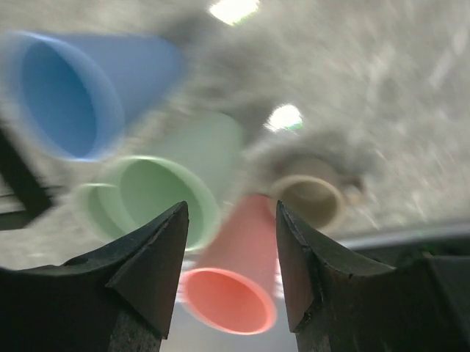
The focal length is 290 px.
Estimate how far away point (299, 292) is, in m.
0.09
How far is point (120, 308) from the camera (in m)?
0.07
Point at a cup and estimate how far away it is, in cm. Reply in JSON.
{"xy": [229, 286], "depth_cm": 29.8}
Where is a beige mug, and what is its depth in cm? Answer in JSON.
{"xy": [319, 193], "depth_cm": 31.3}
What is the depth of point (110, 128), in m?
0.19
